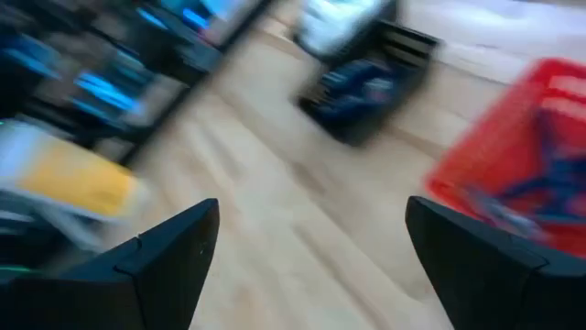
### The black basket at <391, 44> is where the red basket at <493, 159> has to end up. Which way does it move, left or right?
left

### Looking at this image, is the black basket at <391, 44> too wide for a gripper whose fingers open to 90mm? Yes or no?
Yes.

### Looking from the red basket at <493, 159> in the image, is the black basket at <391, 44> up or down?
up

